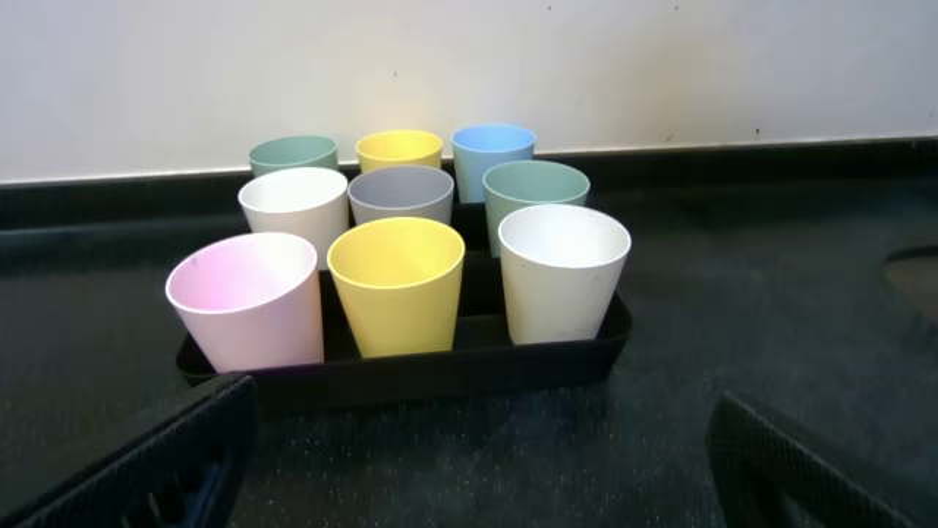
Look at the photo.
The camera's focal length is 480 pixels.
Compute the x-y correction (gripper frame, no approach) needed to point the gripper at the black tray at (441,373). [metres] 0.019 m to the left; 0.099 m down
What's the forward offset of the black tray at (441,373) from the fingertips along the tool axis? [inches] roughly 5.5 in
